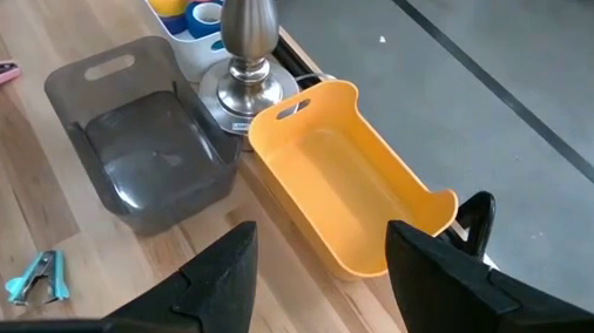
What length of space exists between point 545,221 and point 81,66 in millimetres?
1650

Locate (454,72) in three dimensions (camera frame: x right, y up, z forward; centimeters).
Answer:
(75.7, 45.3, 183.1)

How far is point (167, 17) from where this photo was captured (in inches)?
20.58

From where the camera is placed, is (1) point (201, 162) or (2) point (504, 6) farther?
(2) point (504, 6)

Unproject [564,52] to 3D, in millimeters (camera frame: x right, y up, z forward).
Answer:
(1409, 604, 2011)

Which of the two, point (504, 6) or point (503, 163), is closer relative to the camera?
point (503, 163)

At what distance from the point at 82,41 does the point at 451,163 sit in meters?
1.41

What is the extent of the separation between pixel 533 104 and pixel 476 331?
6.759ft

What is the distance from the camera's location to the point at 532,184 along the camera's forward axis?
156.4 centimetres

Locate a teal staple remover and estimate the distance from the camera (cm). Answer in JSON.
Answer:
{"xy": [38, 276], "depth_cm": 35.8}

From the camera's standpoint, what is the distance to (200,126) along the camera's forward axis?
0.47 meters

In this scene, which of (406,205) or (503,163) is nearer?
(406,205)

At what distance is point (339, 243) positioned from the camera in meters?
0.42

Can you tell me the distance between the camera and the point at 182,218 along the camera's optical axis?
408 mm

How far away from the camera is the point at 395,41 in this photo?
1.89 m

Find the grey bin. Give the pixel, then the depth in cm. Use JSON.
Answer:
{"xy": [149, 145], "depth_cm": 45.6}

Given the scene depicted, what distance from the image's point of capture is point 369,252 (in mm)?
419

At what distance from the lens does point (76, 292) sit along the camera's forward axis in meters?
0.37

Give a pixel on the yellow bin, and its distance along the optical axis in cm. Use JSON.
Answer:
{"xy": [349, 188], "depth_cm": 45.5}

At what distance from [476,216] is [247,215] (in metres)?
0.26
